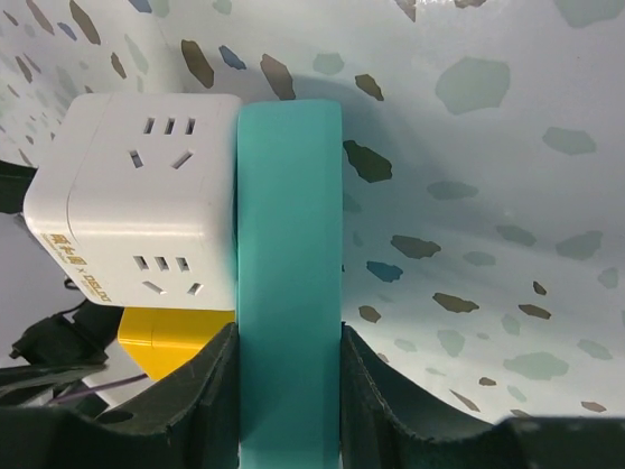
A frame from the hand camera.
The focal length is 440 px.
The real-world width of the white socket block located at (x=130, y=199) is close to 6.0 cm.
